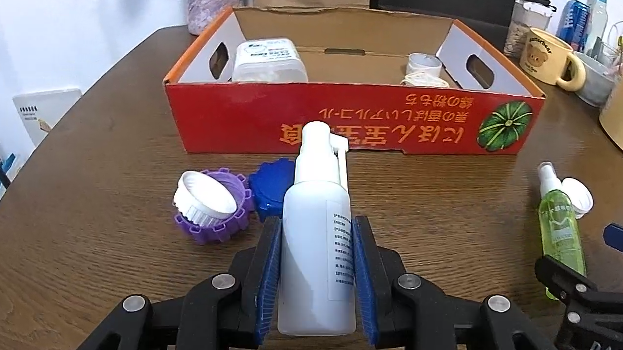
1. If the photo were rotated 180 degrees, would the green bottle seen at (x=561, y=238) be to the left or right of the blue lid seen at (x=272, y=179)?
left
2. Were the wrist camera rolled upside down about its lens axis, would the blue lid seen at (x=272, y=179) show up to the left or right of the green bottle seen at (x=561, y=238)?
right
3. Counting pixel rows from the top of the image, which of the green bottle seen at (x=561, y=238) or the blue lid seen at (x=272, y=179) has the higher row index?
the green bottle
